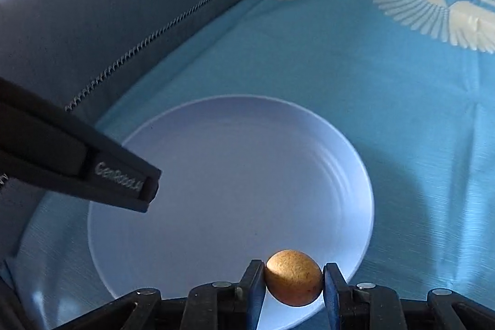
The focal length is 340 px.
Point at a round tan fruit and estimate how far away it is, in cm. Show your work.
Location: (293, 284)
Opposite edges: (293, 250), (293, 306)
Span in pixels = 306 - 250 = 56 px
True span ≈ 2.3 cm
Distance from the camera = focal length · true span / span in pixels = 340 · 2.3 / 56 = 14.0 cm
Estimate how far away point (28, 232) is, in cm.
21.3
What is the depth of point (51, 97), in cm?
23.3
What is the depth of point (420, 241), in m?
0.238
